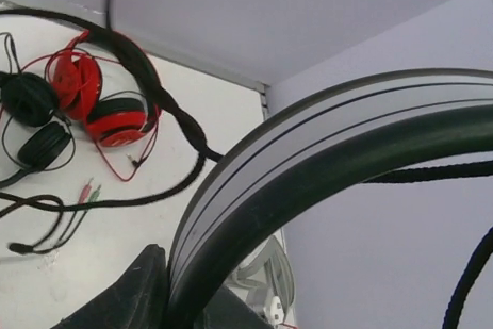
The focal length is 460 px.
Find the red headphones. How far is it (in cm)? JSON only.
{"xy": [117, 119], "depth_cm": 62.5}
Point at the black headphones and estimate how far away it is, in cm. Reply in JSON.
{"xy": [27, 93], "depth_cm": 55.8}
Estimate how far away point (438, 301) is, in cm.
79.4
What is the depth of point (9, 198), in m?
0.572
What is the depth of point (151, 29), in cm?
78.6
